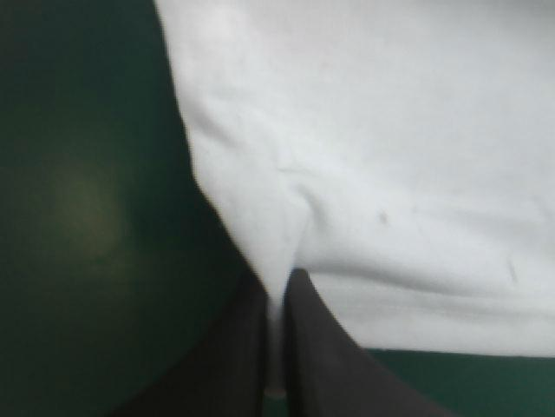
depth gap the spot at pixel column 101, row 335 vs the spot at pixel column 202, row 372 = 8.2cm.
depth gap the spot at pixel column 121, row 133 vs the spot at pixel column 231, row 373 = 6.9cm.
distance from camera to the spot at pixel column 34, row 129 = 13.8cm.
Distance (the spot at pixel column 101, row 335, the spot at pixel column 202, row 372) = 9.8cm.
the spot at pixel column 57, row 329 / the spot at pixel column 55, row 224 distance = 3.8cm.
distance camera to the spot at pixel column 55, row 224 = 14.4cm.
the spot at pixel column 57, row 329 range from camera = 15.2cm.
point-to-point distance the spot at pixel column 121, row 133–the spot at pixel column 231, row 373 = 9.3cm.
